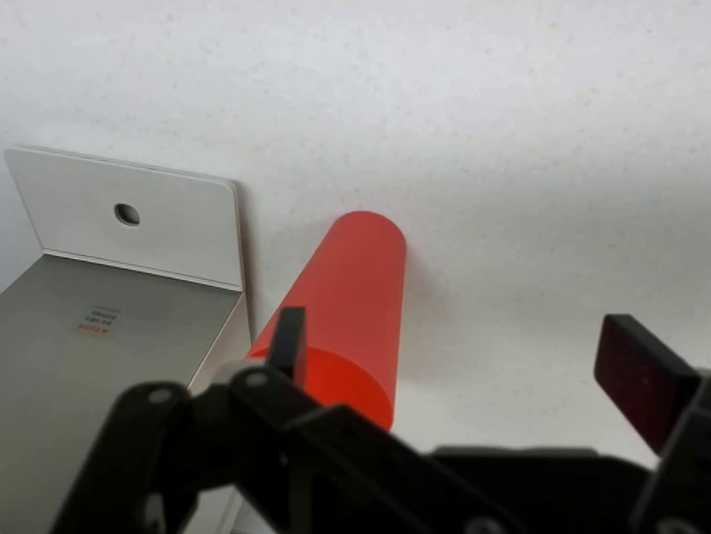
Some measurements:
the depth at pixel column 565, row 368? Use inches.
Somewhere near 17.3 in.
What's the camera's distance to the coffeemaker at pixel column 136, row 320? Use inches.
It's roughly 15.9 in from the lens.
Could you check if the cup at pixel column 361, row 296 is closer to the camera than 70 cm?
yes
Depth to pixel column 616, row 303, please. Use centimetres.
Its depth is about 39.0 cm.
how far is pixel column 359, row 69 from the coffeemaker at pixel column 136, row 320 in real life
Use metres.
They're about 0.242 m apart.
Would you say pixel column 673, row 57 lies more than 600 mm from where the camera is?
no
